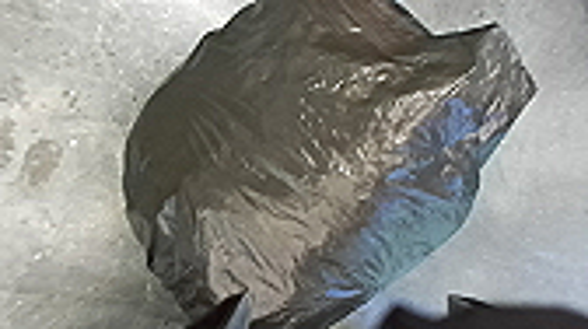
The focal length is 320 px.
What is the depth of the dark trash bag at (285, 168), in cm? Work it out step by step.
Physical size ≈ 26.4 cm
Edges: (153, 264), (479, 29)
Size in pixels = √((479 - 153)² + (264 - 29)²) = 402 px
Depth = focal length · physical size / size in pixels = 320 · 26.4 / 402 = 21.0 cm
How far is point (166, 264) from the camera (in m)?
0.22
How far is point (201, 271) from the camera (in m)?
0.20
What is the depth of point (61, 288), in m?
0.32
